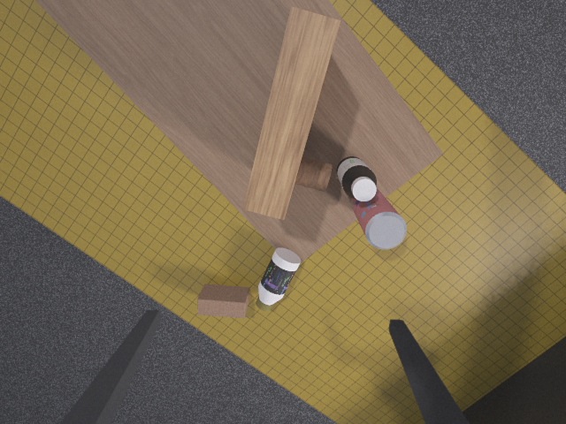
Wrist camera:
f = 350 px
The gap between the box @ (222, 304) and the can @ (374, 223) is 234 mm.
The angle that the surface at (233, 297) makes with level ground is 89 degrees.
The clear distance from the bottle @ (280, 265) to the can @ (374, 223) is 119 mm.
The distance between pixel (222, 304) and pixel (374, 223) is 301 mm.
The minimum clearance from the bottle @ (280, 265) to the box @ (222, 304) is 15 mm.
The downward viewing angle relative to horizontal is 71 degrees.
